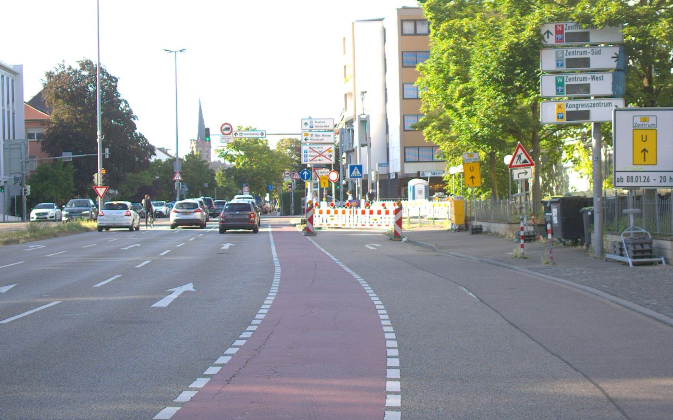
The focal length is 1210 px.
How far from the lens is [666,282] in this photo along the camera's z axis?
63.8ft

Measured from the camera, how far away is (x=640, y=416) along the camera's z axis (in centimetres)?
857

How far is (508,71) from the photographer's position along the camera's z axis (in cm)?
2722

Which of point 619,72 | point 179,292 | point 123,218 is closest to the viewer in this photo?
point 179,292

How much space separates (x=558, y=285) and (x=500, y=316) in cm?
502

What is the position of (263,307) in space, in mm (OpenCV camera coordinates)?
(-1000, 1328, 16588)

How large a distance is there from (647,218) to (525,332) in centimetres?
1477

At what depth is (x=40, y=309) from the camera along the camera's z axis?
16.6 meters

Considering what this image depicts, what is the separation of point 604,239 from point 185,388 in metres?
21.2

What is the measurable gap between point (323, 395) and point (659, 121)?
54.1 ft

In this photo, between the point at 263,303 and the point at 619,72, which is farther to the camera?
the point at 619,72

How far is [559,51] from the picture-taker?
26.6m

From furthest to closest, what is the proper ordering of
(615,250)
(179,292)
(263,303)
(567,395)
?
1. (615,250)
2. (179,292)
3. (263,303)
4. (567,395)

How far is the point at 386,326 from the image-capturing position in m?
14.4

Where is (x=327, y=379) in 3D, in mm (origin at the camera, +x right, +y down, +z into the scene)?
(-77, 1427, 10249)

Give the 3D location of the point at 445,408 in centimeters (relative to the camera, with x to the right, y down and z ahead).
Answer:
(80, 144, 886)

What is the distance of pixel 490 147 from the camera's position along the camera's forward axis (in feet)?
163

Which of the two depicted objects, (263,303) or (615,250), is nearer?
(263,303)

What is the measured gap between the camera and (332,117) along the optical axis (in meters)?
70.7

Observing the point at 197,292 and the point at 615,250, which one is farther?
the point at 615,250

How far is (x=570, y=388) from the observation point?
9.89m

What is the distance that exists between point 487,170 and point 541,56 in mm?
16787

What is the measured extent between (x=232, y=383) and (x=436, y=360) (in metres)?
2.30
